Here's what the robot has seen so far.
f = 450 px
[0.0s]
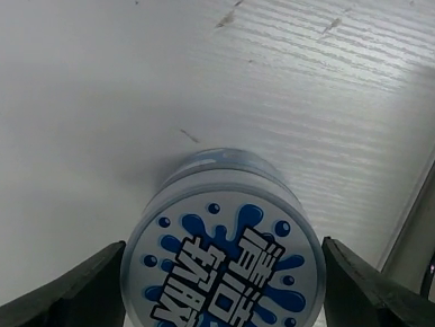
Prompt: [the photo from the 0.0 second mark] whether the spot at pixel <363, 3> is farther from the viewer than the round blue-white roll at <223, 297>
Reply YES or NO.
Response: YES

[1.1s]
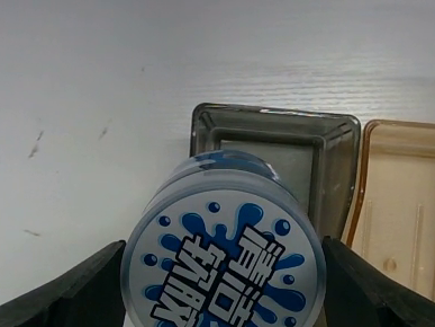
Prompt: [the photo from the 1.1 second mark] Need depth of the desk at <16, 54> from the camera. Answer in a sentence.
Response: The desk at <16, 54> appears at a camera distance of 0.284 m.

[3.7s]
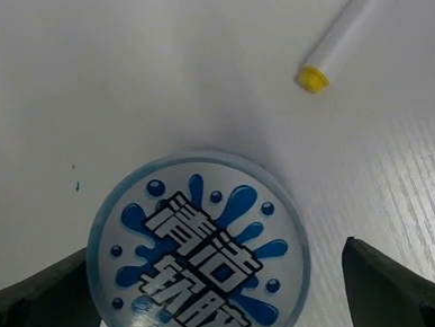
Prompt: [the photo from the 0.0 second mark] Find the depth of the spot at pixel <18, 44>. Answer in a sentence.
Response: In camera coordinates, the spot at pixel <18, 44> has a depth of 0.193 m.

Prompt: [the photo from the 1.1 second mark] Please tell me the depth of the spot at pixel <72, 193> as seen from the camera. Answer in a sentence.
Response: Looking through the camera, the spot at pixel <72, 193> is about 0.279 m away.

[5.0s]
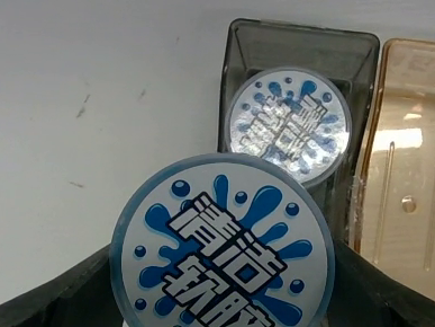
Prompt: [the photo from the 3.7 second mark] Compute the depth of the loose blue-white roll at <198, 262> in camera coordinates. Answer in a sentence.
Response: The distance between the lens and the loose blue-white roll at <198, 262> is 0.118 m.

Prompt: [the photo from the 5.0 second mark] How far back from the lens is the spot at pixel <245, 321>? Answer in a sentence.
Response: The spot at pixel <245, 321> sits 0.112 m from the camera.

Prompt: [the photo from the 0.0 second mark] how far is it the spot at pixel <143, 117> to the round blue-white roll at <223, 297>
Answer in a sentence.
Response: The estimated distance from the round blue-white roll at <223, 297> to the spot at pixel <143, 117> is 0.095 m.

